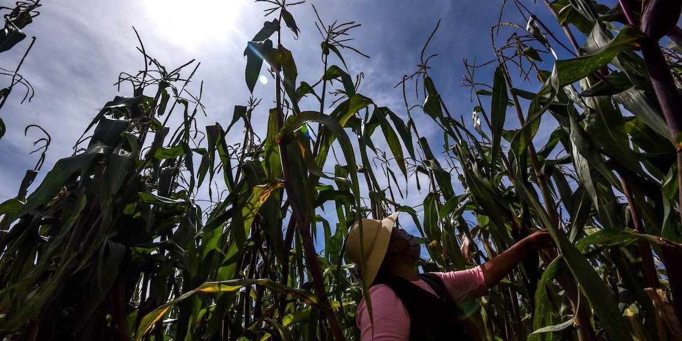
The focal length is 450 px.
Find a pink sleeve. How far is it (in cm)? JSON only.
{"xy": [464, 283], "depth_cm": 213.3}
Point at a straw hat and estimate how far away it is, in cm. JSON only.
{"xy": [370, 243], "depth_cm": 200.2}
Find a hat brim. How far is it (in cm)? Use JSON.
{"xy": [379, 248], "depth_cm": 197.8}
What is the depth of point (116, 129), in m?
2.026
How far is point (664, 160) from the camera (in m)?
1.371
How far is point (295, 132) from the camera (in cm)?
162.0
